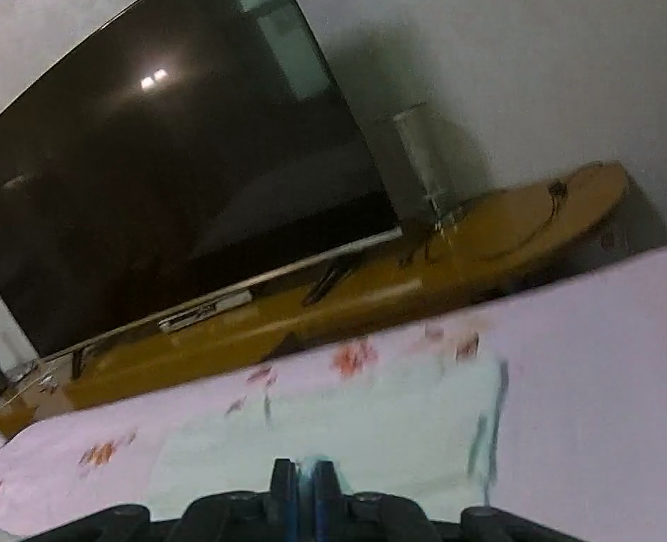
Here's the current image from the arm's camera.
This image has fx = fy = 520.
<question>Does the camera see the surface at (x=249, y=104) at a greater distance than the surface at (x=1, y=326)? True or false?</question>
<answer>False.</answer>
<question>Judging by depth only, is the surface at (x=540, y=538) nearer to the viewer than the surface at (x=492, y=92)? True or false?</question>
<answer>True.</answer>
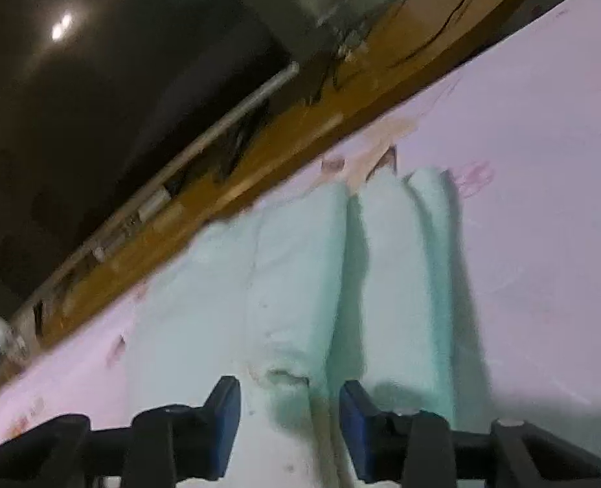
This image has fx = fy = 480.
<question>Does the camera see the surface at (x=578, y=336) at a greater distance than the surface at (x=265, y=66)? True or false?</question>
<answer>False.</answer>
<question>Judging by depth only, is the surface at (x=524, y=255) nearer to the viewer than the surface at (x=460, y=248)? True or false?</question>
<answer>True.</answer>
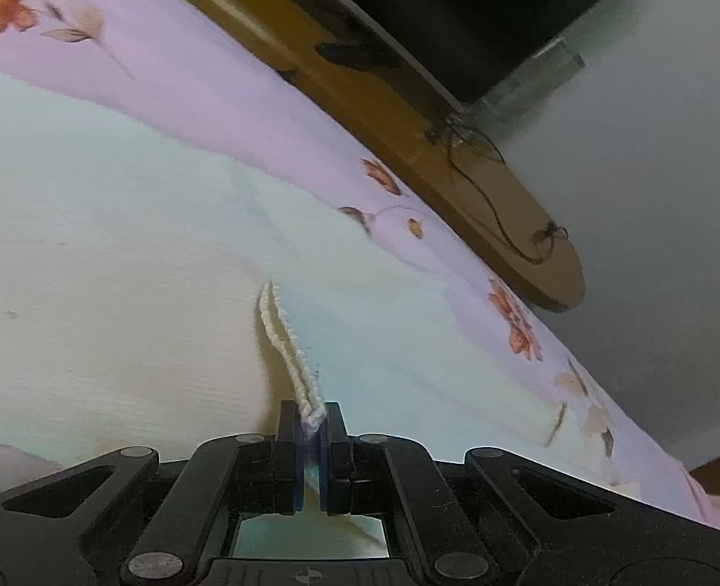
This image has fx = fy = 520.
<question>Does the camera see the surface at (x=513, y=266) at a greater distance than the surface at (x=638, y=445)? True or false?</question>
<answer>True.</answer>
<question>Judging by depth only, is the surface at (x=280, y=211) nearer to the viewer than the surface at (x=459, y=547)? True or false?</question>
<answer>False.</answer>
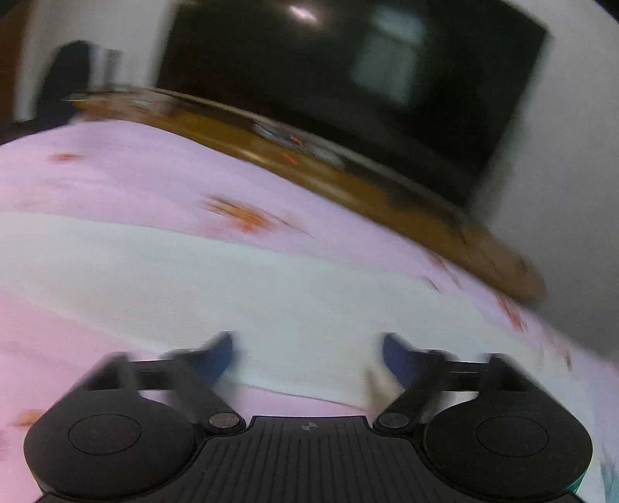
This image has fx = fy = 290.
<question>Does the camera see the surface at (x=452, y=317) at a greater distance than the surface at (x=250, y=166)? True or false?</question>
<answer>False.</answer>
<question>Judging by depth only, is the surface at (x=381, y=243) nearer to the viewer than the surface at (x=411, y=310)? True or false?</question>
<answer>False.</answer>
